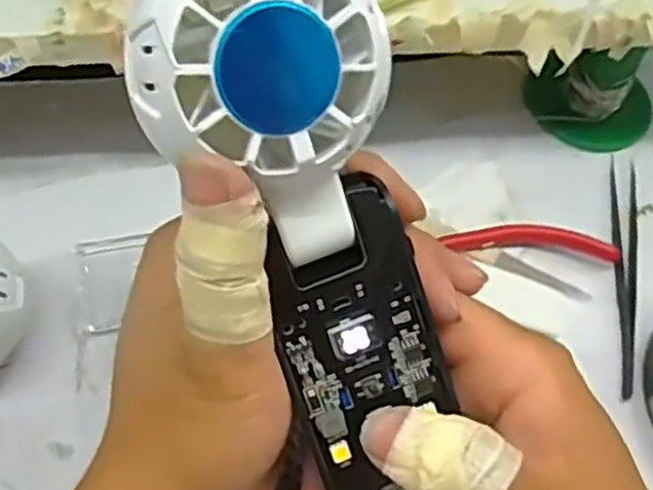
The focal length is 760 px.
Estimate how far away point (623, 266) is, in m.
0.361
